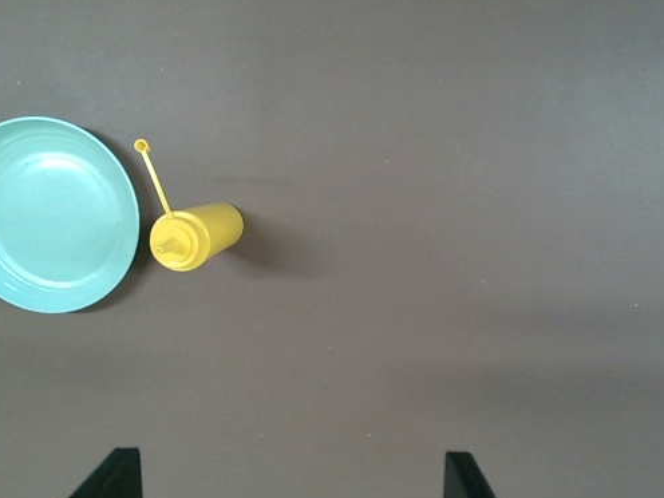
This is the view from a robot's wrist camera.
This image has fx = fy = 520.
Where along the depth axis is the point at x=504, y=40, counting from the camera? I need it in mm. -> 506 millimeters.
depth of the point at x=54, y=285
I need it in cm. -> 54.5 centimeters.
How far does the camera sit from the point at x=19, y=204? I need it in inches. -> 21.2 inches.
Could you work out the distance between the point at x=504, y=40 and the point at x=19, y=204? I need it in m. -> 0.515 meters.
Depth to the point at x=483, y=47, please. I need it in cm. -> 50.7 centimeters.
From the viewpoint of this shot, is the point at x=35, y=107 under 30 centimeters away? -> Nope.
